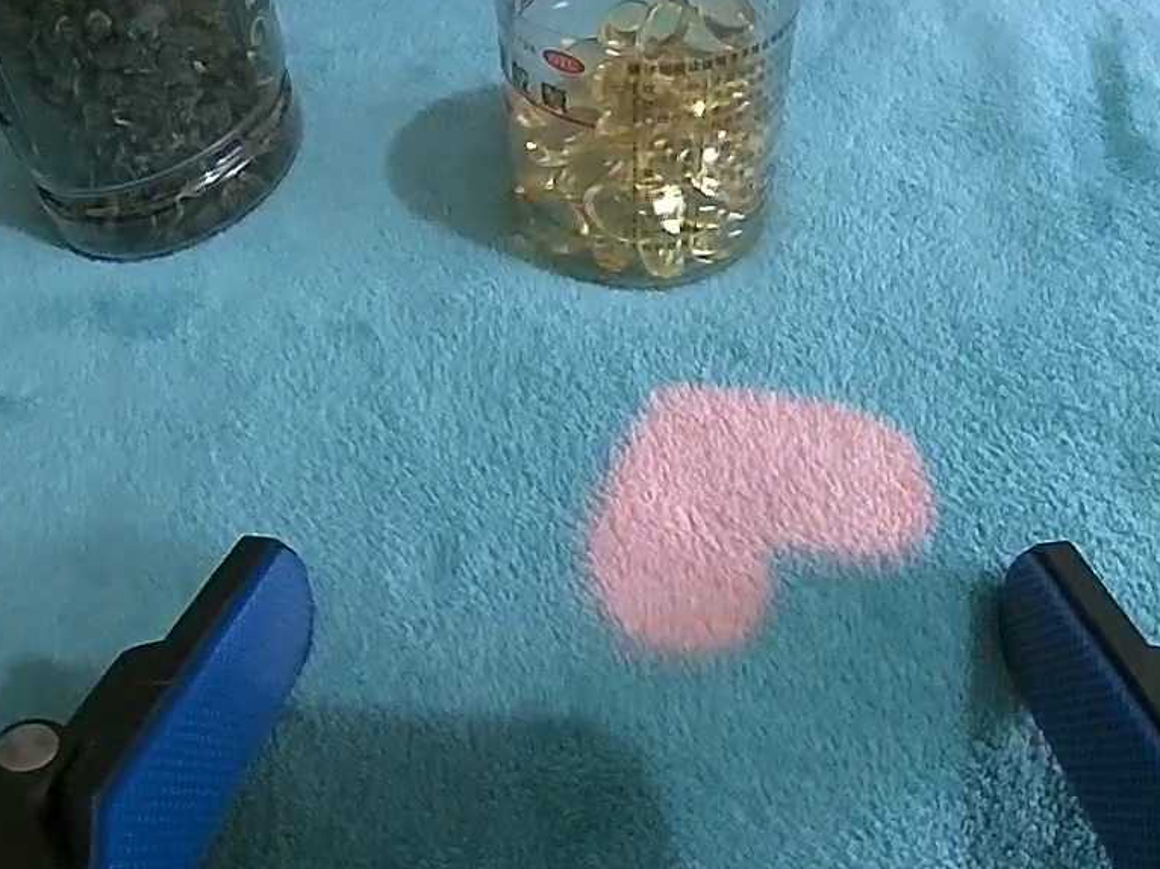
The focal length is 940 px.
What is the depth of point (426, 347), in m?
0.14
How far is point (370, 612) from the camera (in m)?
0.11
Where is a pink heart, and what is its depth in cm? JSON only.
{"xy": [750, 510], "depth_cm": 11.9}
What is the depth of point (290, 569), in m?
0.10
